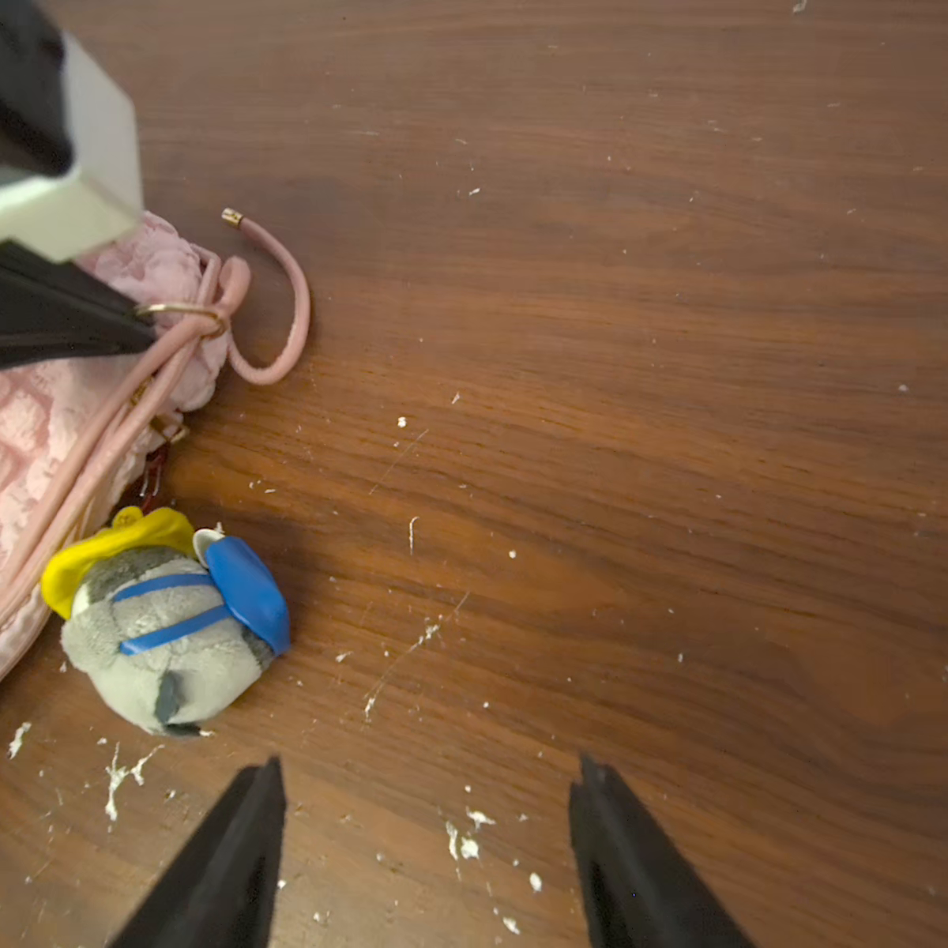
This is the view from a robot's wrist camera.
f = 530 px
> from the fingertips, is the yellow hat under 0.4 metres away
Yes.
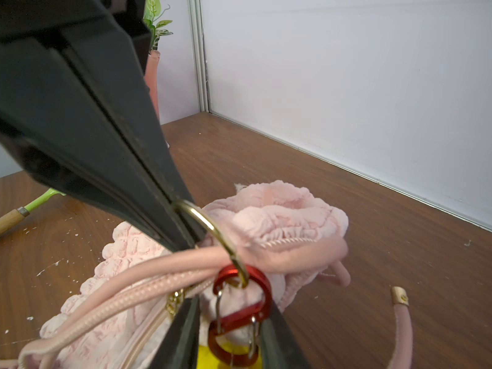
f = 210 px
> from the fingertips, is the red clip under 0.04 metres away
Yes.
